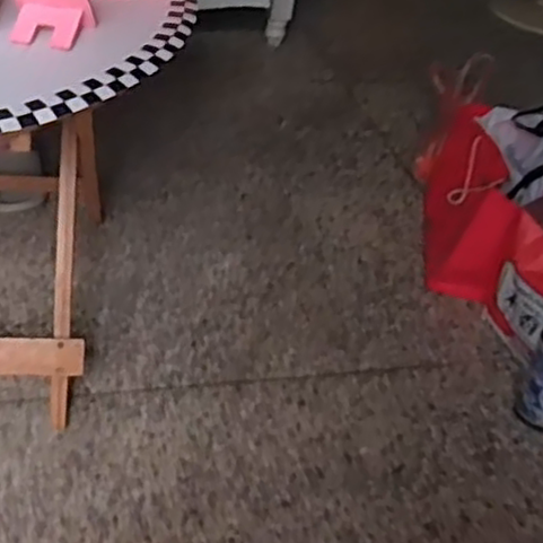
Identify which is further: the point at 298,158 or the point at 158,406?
the point at 298,158

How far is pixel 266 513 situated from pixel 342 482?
0.125 m

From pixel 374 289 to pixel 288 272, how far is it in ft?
0.528

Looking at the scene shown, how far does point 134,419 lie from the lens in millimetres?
1224

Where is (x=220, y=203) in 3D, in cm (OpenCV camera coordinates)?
(-10.5, -14.0, 165.5)

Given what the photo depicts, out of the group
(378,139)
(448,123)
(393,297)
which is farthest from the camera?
(378,139)

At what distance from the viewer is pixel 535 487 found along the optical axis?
49.78 inches

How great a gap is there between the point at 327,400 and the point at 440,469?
19.0 cm

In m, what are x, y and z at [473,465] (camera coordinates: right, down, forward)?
(0.290, 0.276, 1.260)

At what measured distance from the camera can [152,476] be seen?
116.1 centimetres

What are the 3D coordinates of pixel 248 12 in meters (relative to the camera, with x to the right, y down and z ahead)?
(-0.060, -0.709, 2.152)

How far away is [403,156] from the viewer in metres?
1.848

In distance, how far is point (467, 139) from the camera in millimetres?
1587

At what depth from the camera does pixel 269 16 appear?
2169mm

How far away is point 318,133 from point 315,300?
0.599m

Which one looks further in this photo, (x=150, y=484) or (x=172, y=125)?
(x=172, y=125)

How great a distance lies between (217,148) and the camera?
1805mm

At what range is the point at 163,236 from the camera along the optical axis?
1.558 metres

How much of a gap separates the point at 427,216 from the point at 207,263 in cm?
47.1

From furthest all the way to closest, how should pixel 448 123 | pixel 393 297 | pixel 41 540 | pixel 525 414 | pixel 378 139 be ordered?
pixel 378 139 > pixel 448 123 > pixel 393 297 > pixel 525 414 > pixel 41 540

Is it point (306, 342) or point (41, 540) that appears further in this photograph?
point (306, 342)

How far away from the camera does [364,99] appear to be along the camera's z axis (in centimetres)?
211.2

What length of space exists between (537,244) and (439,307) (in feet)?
0.869
